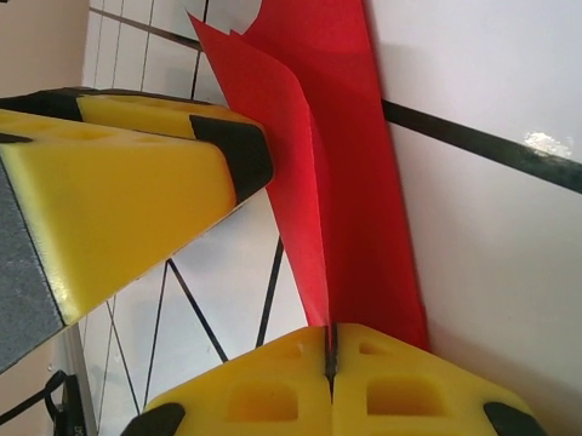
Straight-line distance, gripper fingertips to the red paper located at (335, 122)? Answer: 5.0 cm
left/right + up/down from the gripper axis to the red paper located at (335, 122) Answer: 0.1 cm to the right, then 3.4 cm up
